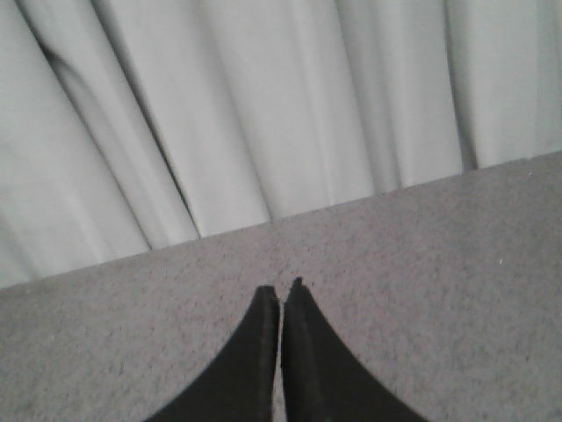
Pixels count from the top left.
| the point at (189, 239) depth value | 61.8 centimeters |
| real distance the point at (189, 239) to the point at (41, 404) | 26.2 centimeters |
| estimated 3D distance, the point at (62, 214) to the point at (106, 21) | 25.6 centimeters |
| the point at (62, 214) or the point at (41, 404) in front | the point at (41, 404) |
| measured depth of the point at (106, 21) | 49.6 centimeters |
